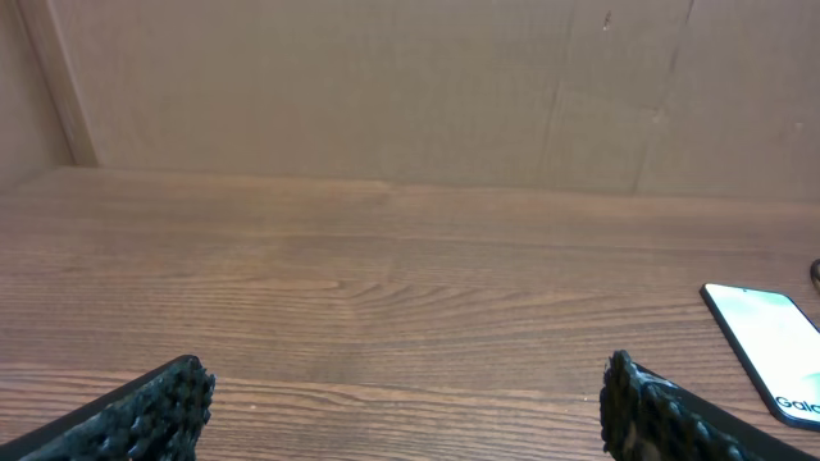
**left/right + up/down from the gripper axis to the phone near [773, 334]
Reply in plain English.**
The gripper should go 30.9cm right and 16.2cm down.

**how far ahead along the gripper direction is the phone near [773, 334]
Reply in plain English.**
About 20.6cm, forward only.

